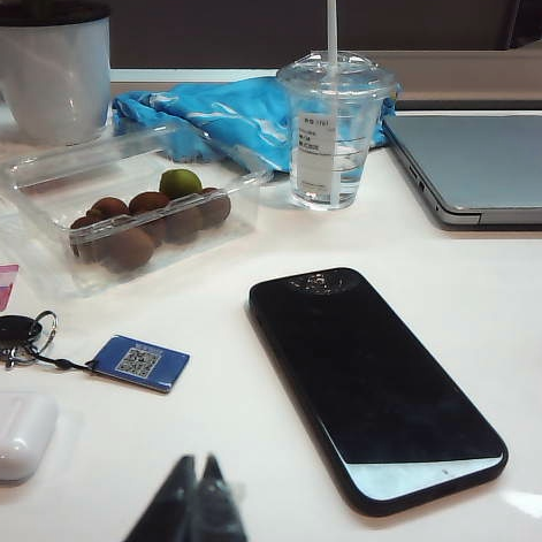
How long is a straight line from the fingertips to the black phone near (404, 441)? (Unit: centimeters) Around 18 centimeters.
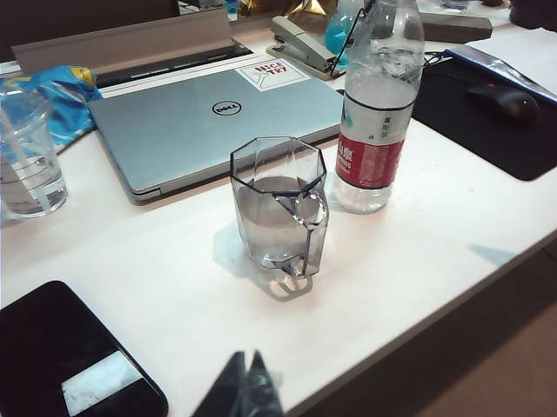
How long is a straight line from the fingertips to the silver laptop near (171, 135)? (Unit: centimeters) Around 44 centimeters.
